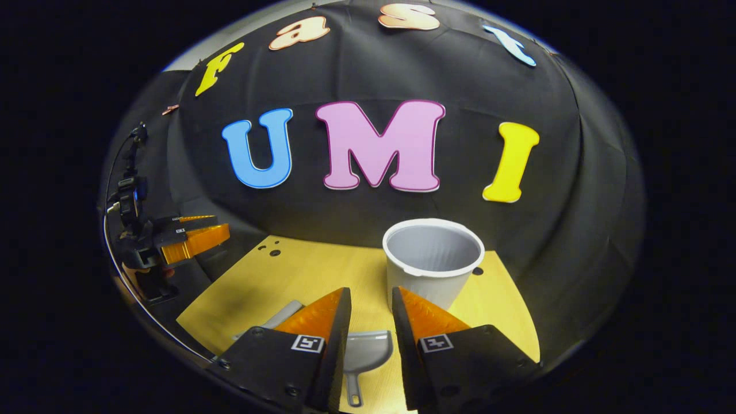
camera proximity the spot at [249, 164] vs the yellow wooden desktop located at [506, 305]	The yellow wooden desktop located at [506, 305]
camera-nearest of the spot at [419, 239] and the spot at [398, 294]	The spot at [398, 294]
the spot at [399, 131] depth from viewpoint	16.5 inches
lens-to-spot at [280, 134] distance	18.3 inches
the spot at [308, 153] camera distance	19.6 inches
